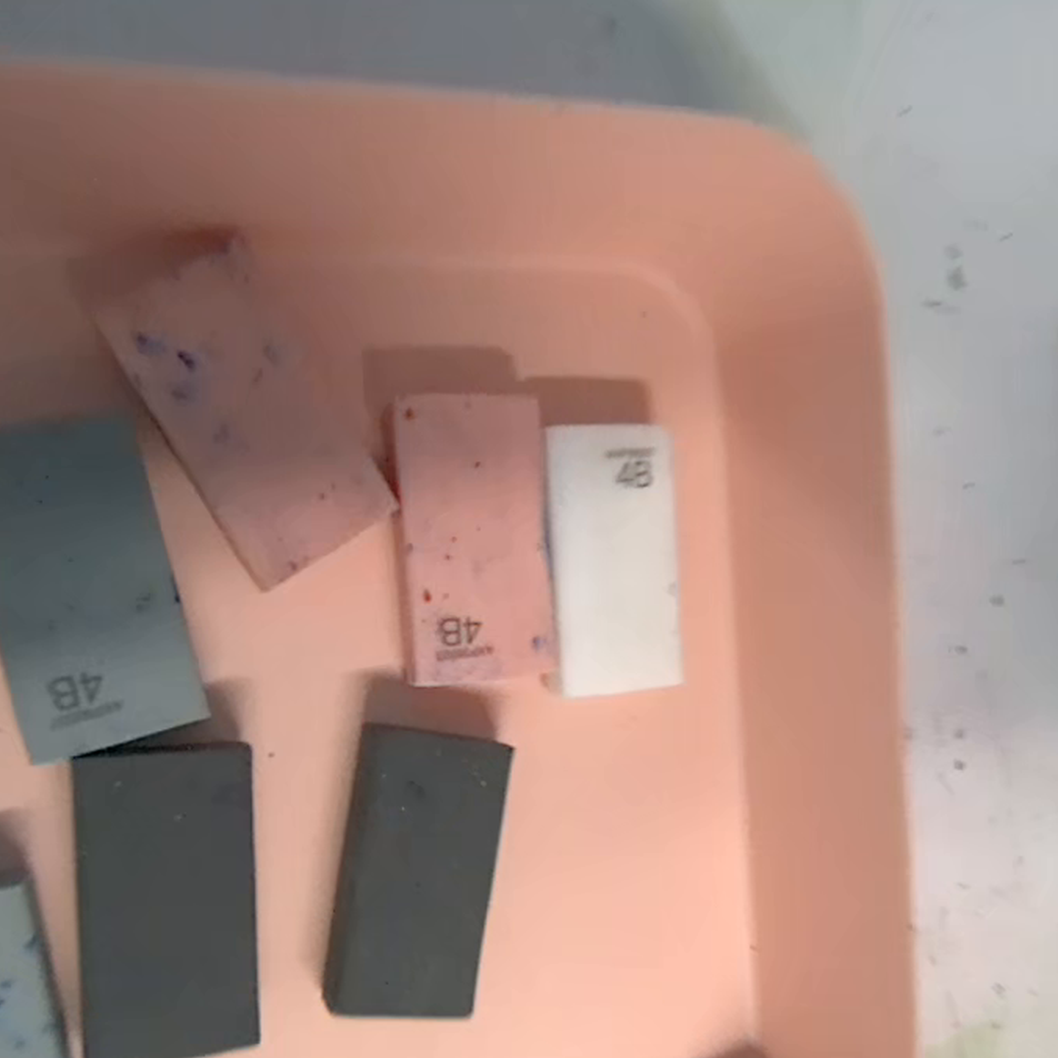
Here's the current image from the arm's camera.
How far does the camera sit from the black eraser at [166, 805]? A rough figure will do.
16 cm.
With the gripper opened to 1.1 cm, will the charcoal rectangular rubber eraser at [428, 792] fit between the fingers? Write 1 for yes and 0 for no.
0
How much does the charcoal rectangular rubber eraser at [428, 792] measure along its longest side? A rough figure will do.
5 cm.
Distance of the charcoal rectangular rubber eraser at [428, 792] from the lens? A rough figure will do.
17 cm.
